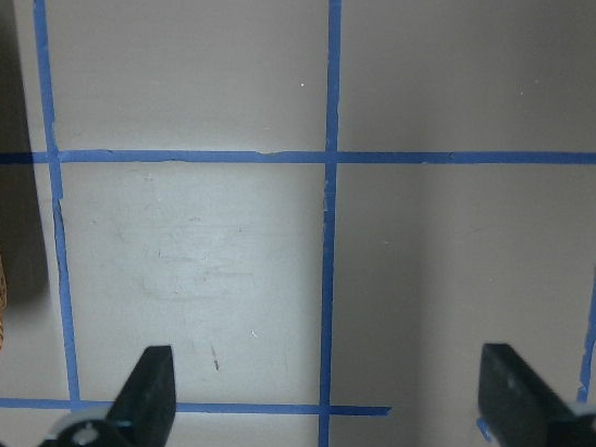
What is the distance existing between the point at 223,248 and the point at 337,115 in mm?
153

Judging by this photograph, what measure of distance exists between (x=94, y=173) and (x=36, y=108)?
0.072 meters

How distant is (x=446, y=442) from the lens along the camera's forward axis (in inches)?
19.21

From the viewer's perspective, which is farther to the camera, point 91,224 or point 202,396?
point 202,396

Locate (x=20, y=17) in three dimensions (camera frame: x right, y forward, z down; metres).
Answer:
(-0.229, 0.417, -0.170)

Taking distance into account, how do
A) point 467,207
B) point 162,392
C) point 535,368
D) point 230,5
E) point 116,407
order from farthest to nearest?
point 535,368 → point 467,207 → point 230,5 → point 162,392 → point 116,407

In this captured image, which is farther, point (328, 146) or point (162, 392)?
point (328, 146)

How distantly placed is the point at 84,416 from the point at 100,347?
7.7cm

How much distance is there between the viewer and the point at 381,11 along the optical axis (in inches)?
16.22

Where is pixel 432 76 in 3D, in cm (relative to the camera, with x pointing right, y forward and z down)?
(11.0, 42.1, -12.0)

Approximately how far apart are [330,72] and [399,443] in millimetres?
351

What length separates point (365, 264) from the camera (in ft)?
1.491

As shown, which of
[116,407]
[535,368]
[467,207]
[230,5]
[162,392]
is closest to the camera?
[116,407]

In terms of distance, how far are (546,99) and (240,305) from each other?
1.031ft

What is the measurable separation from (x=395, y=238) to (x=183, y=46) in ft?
0.795

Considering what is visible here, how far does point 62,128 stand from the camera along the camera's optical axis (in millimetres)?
435

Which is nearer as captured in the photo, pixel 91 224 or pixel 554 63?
pixel 554 63

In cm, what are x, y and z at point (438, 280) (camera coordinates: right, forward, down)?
(12.6, 45.6, 5.1)

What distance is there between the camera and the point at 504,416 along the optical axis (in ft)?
0.417

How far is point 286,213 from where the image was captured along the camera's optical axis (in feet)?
1.465

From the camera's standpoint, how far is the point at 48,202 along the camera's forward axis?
0.449 m

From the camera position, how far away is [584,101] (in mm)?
423

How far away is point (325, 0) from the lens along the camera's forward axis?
411 mm
